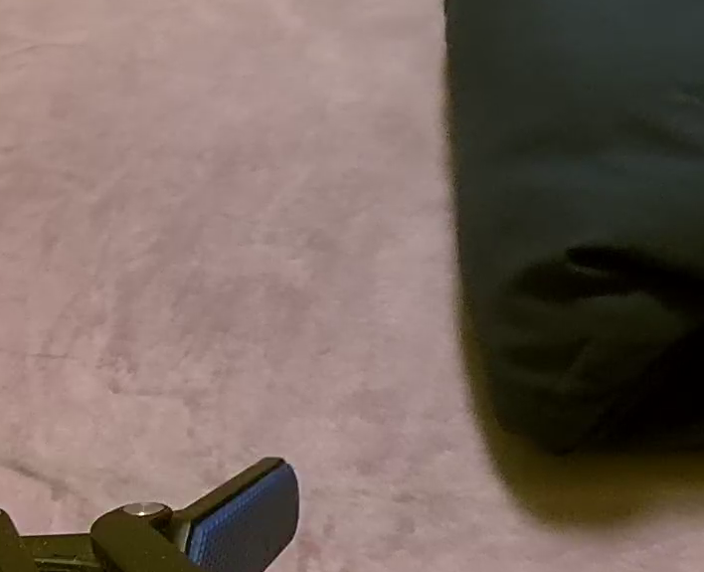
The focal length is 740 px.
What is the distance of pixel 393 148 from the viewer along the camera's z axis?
349 millimetres

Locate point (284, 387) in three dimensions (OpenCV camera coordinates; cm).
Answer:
(-2.6, 3.8, 28.0)

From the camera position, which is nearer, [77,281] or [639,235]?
[639,235]

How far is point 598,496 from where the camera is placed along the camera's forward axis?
0.23 m

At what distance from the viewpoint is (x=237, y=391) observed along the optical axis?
0.931ft

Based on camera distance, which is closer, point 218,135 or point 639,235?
point 639,235

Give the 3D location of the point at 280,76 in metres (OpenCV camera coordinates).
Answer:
(-0.043, -0.118, 0.409)

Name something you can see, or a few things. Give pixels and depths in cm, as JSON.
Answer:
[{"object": "purple bed", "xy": [121, 186], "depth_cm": 37.6}]

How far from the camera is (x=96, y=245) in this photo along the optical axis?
35.2cm

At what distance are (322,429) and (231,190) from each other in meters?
0.14

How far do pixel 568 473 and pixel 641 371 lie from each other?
61 millimetres

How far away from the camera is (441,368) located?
0.27 metres

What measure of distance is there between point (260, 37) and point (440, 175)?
0.18 metres

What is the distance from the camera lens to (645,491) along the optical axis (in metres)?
0.23

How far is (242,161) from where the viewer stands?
367 mm

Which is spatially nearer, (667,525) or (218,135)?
(667,525)

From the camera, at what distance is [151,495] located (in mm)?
265

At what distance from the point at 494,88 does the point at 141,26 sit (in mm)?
332
